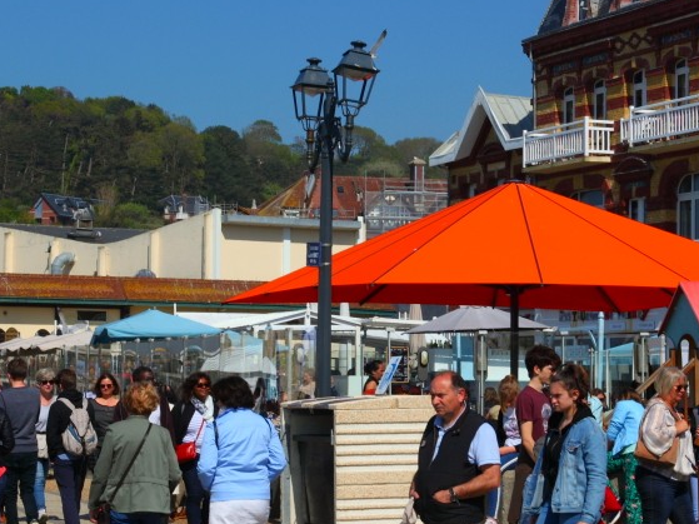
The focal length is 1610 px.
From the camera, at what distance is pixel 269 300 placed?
16.4 metres

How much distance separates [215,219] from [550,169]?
22.9 meters

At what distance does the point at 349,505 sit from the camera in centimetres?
1318

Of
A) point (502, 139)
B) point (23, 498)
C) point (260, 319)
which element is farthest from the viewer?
point (502, 139)

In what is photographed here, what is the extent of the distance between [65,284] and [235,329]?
22.4m

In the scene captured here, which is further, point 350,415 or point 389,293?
point 389,293

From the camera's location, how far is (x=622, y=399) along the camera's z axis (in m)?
11.9

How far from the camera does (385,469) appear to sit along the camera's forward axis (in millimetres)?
13352

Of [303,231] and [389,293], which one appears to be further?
[303,231]

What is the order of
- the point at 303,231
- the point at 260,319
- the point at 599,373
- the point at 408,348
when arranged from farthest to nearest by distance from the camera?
the point at 303,231, the point at 408,348, the point at 260,319, the point at 599,373

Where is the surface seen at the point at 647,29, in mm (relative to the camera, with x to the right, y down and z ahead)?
(6566, -5132, 35411)

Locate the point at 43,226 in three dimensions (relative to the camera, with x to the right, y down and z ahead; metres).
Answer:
(-15.11, -1.73, 80.00)

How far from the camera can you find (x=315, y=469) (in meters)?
13.8

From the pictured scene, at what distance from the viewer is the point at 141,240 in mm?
64622

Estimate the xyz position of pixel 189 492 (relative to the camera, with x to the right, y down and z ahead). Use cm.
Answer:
(-145, 209, 1466)

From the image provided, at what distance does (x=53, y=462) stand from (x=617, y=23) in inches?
964

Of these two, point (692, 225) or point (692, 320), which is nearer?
point (692, 320)

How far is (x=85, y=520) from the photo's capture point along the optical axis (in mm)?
17200

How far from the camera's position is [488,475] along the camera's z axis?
862 centimetres

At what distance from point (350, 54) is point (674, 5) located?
1962 cm

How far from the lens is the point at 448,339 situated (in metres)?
33.1

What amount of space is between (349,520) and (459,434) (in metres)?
4.64

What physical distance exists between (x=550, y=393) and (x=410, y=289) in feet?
20.5
